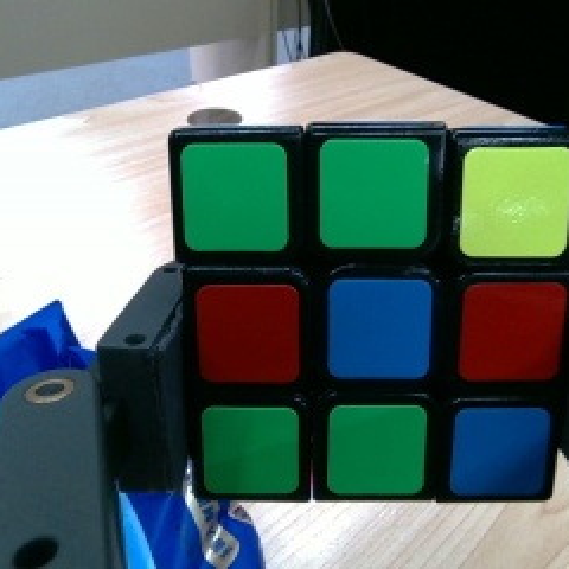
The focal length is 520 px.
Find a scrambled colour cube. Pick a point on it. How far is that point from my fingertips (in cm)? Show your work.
Where the fingertips would meet: pixel (353, 293), depth ≈ 11.2 cm
Scrambled colour cube: pixel (375, 311), depth ≈ 7.6 cm
Forward = object depth − fingertip depth = 7.6 − 11.2 = -3.6 cm
Right of the fingertips ≈ 0.0 cm
Down from the fingertips ≈ 0.2 cm
Straight-line distance = √(forward² + right² + down²) = √((-3.6)² + 0.0² + 0.2²) = 3.6 cm
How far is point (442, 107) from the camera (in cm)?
51.3
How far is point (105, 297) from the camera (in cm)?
28.0
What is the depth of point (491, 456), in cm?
7.9
